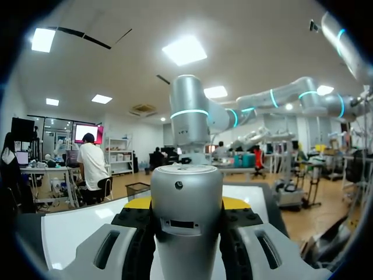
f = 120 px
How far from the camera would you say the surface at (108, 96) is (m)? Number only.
2.93

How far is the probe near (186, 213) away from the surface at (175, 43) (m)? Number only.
2.09

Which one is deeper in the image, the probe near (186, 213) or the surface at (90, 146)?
surface at (90, 146)

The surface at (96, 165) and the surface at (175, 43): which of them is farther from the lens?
surface at (175, 43)

